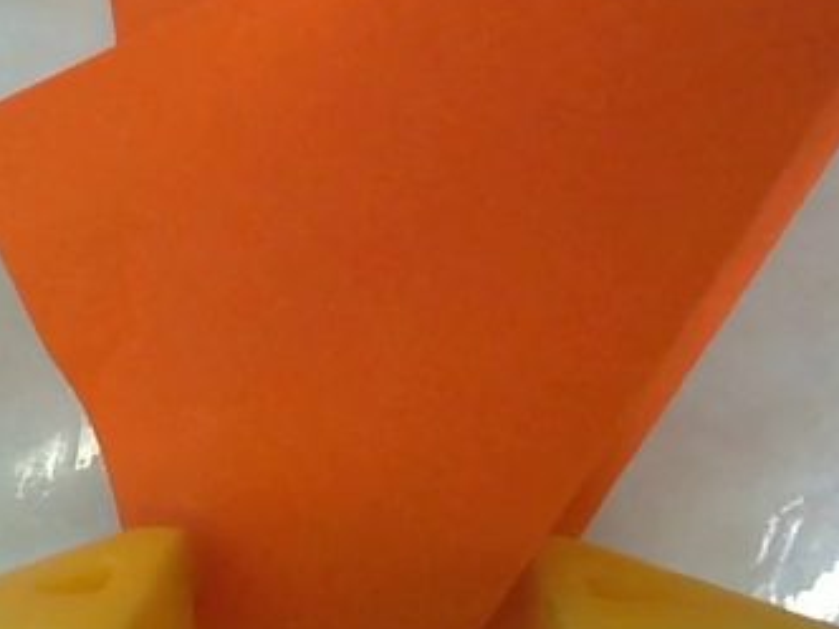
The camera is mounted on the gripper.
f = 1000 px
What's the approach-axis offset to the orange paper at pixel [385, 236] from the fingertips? roughly 1.3 centimetres
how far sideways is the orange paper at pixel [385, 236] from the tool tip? right: 0.3 centimetres
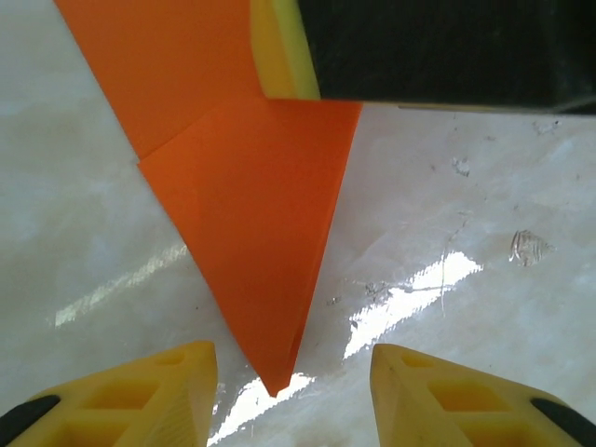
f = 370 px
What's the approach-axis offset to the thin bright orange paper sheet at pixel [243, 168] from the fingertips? roughly 5.2 centimetres
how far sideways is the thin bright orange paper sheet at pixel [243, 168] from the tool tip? left: 1.8 centimetres
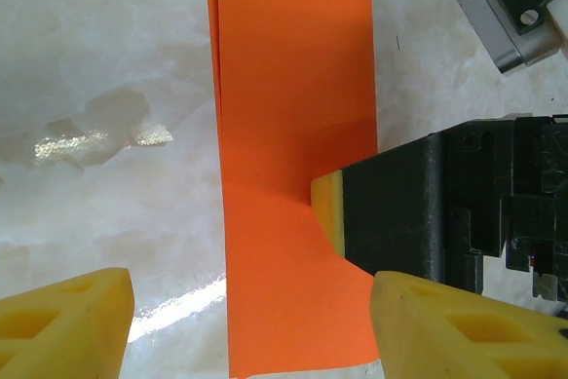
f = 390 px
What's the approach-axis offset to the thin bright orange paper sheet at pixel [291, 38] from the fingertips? roughly 13.5 centimetres
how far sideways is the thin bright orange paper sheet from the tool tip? right: 2.0 centimetres
